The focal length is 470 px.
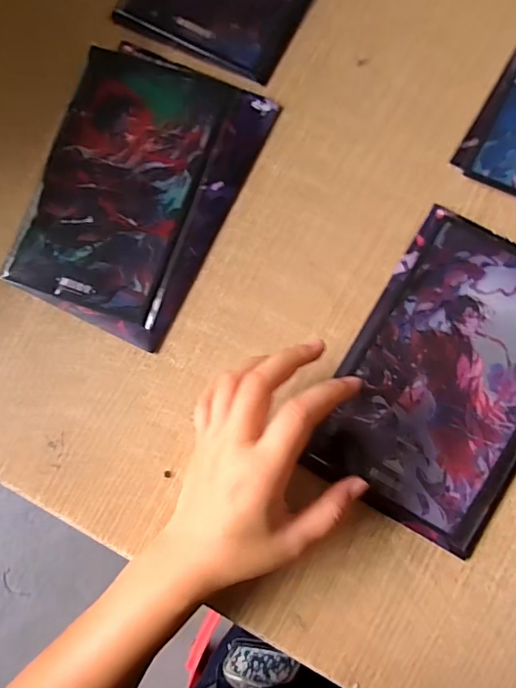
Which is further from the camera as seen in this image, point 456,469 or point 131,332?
point 131,332

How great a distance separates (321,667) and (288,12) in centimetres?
42.8

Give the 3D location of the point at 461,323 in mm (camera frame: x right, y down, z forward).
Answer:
(125, -11, 297)

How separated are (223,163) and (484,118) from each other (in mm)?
171

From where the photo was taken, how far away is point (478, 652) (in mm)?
258

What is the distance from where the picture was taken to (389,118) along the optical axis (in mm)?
338

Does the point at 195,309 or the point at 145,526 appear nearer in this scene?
the point at 145,526

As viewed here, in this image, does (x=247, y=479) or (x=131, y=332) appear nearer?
(x=247, y=479)

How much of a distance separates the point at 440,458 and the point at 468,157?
192mm

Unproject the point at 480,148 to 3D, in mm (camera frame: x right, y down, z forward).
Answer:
(141, -121, 322)

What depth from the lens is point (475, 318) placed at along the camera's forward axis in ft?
0.973

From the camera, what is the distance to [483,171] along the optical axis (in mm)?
317

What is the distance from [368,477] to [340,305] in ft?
0.364

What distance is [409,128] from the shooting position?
0.335 m

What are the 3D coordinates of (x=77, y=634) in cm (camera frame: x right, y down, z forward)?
(-11.0, 17.6, 26.2)

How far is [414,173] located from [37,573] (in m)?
1.147

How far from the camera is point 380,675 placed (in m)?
0.259

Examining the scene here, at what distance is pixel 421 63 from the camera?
345 mm

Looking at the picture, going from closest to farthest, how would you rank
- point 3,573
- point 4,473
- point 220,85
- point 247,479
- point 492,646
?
point 247,479
point 492,646
point 4,473
point 220,85
point 3,573

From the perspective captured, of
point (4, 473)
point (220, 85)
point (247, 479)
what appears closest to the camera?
point (247, 479)

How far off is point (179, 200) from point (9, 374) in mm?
164

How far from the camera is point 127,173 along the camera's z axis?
33.5 cm

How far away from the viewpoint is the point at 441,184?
0.322 meters
